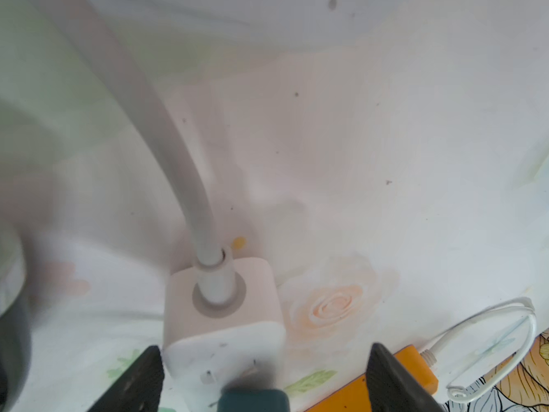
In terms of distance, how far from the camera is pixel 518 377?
53.9 centimetres

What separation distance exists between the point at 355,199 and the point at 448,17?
66 millimetres

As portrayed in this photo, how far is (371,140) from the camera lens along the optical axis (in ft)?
0.350

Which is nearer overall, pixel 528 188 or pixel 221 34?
pixel 221 34

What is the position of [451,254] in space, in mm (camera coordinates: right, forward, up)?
(118, 189, -30)

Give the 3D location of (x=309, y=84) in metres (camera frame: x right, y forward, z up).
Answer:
(0.010, 0.085, 0.035)

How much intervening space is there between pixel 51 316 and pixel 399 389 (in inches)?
4.49

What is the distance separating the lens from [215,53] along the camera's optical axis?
0.231 feet

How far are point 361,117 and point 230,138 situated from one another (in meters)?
0.048

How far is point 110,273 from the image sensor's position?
94 mm

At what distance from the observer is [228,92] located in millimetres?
77

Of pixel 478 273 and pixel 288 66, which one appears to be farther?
pixel 478 273

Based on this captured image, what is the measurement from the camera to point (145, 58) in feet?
0.214

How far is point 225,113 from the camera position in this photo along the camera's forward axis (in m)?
0.080

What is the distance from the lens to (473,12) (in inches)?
3.66

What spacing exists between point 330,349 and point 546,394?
1.908ft

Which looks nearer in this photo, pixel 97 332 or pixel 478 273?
pixel 97 332

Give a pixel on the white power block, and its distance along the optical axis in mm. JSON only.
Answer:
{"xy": [224, 321], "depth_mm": 84}
